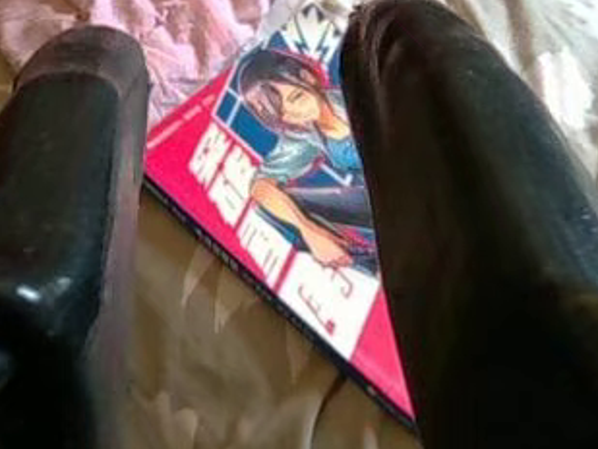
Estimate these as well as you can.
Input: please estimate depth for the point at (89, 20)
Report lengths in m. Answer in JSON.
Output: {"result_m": 0.399}
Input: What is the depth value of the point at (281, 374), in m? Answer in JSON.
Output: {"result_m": 0.356}
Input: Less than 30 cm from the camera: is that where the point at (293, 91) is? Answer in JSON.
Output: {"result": false}
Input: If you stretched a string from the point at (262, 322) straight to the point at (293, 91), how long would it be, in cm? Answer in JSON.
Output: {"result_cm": 12.6}
